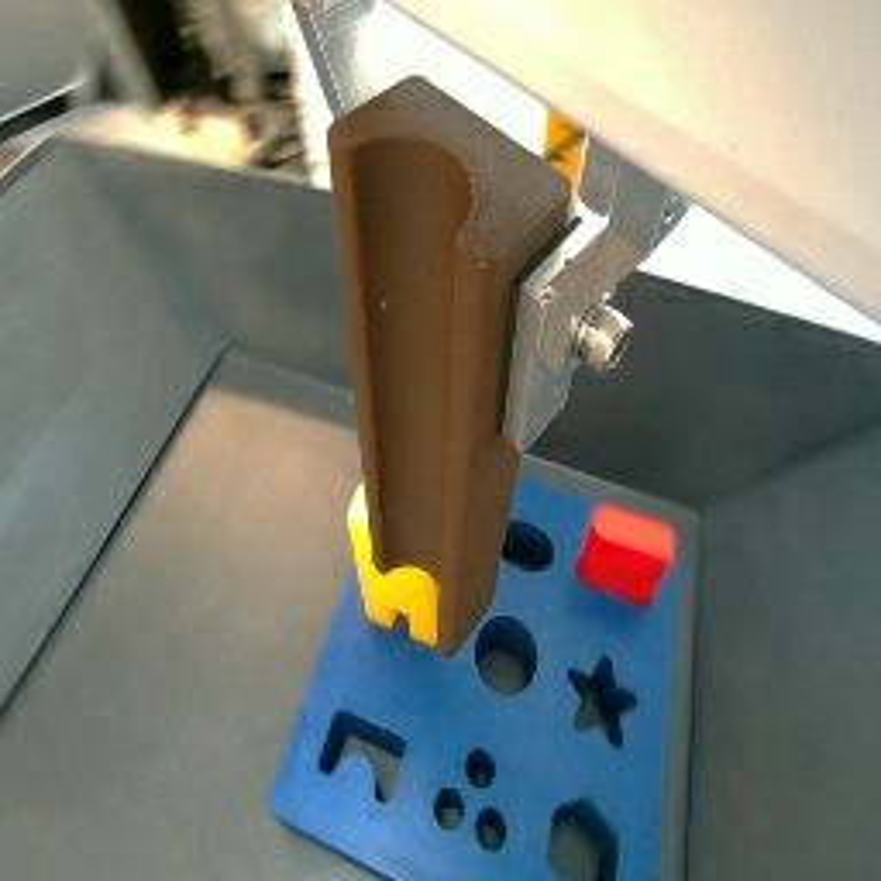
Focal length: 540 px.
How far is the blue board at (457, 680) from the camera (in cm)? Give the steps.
Real size ≈ 23.7 cm
Edges: (314, 672), (668, 692)
Size in the image = √((668 - 314)² + (692 - 672)²) = 355 px
Distance = focal length × real size / size in the image = 540 × 23.7 / 355 = 36.1 cm
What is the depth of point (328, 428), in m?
0.524
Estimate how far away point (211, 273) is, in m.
0.528
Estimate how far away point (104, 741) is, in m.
0.396
